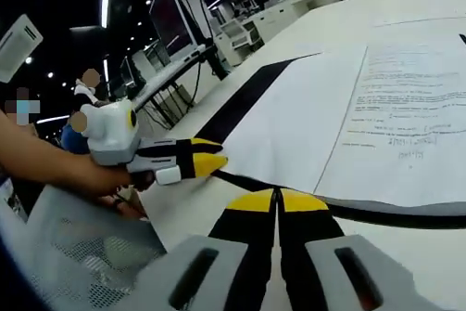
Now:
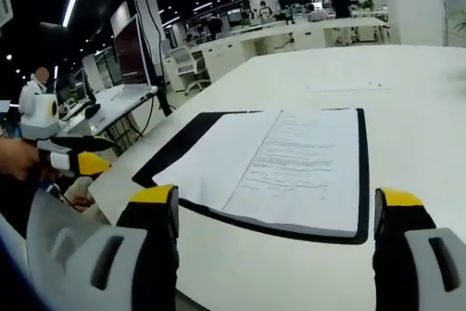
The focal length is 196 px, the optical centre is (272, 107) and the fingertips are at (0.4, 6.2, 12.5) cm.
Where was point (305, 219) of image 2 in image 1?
out of view
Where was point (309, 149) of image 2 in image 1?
[427, 79]
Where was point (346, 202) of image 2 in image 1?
out of view
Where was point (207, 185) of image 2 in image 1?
[285, 151]
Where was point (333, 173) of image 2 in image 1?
out of view
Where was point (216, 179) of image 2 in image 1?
[299, 140]
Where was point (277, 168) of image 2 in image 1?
[393, 109]
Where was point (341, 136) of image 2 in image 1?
[459, 63]
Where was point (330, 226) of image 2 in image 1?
out of view
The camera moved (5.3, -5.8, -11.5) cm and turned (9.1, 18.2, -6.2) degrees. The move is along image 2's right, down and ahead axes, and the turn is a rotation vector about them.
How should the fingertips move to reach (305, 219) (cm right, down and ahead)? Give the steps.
Match in image 1: out of view, so can't triangulate
Depth by eye ≈ 21.2 cm
Right of the camera ≈ 4.1 cm
Down from the camera ≈ 14.0 cm
From the fingertips = (right, down, depth) - fingertips = (4.1, 14.0, 21.2) - (0.4, 6.2, 12.5) = (3.7, 7.8, 8.7) cm
Would the fingertips close on that exact spot? no
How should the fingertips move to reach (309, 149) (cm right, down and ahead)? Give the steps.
Match in image 1: (427, 79)
Lens distortion: too large to triangulate
Depth by eye ≈ 33.6 cm
Right of the camera ≈ 6.6 cm
Down from the camera ≈ 7.4 cm
From the fingertips = (right, down, depth) - fingertips = (6.6, 7.4, 33.6) - (0.4, 6.2, 12.5) = (6.2, 1.2, 21.1) cm
Would the fingertips close on that exact spot? no
